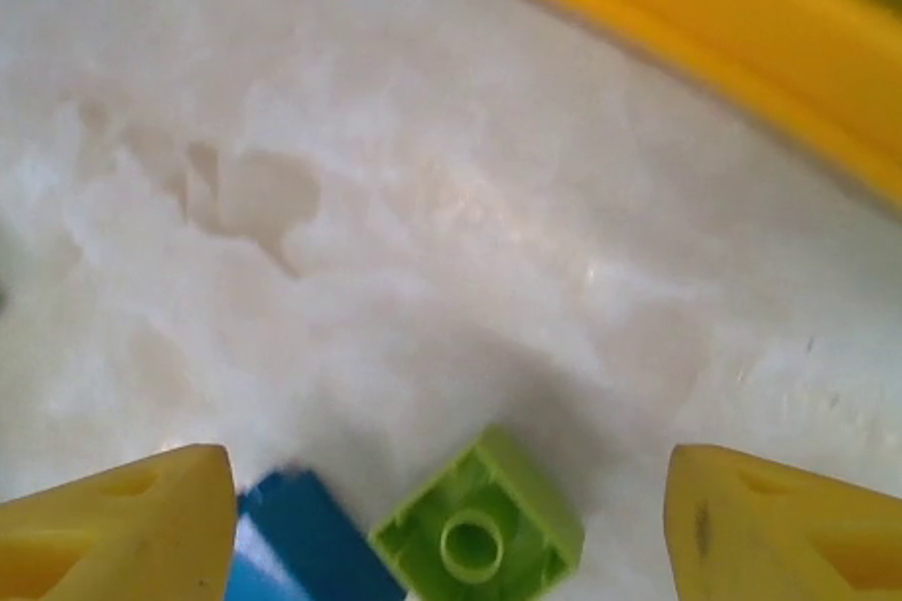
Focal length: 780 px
If a tool sweeps the blue brick @ (298,588) leftward in the camera image, does the blue brick @ (298,588) get closer to the lime brick @ (475,534)? Return JSON.
=> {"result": "no"}
If the lime brick @ (475,534) slid into the blue brick @ (298,588), which way would the blue brick @ (298,588) get knocked from the camera's view, left or right? Return JSON.
=> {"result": "left"}
